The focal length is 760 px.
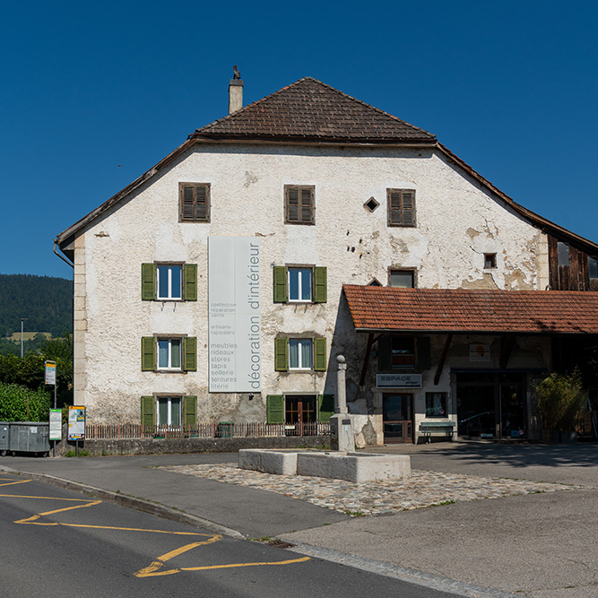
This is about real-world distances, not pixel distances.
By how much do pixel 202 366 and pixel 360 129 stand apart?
10.9 m

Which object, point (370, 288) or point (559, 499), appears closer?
point (559, 499)

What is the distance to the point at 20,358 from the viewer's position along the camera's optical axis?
45219 mm

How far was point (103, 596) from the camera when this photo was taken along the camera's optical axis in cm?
693

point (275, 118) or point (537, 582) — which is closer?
point (537, 582)

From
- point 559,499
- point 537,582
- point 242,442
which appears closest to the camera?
point 537,582

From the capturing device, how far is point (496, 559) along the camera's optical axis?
8758 mm

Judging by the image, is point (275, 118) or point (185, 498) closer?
point (185, 498)

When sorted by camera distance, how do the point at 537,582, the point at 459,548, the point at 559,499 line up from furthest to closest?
the point at 559,499
the point at 459,548
the point at 537,582

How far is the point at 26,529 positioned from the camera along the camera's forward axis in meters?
10.4

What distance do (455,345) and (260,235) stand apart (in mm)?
8394

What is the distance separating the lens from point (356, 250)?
94.7 ft

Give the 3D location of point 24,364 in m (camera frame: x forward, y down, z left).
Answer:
(42.84, 3.67, 15.40)

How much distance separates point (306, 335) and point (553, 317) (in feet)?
29.4

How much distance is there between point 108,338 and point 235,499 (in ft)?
49.1

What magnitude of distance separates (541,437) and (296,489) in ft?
54.7

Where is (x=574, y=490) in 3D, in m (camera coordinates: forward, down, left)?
(13.41, 3.37, -4.84)

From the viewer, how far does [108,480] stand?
54.4 feet

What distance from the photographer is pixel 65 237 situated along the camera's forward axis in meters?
27.3

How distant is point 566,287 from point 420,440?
850 centimetres

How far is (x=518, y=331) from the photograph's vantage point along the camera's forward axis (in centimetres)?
2675

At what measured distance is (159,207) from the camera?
28000mm

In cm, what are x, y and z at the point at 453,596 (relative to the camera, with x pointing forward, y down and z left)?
(732, 285, -148)
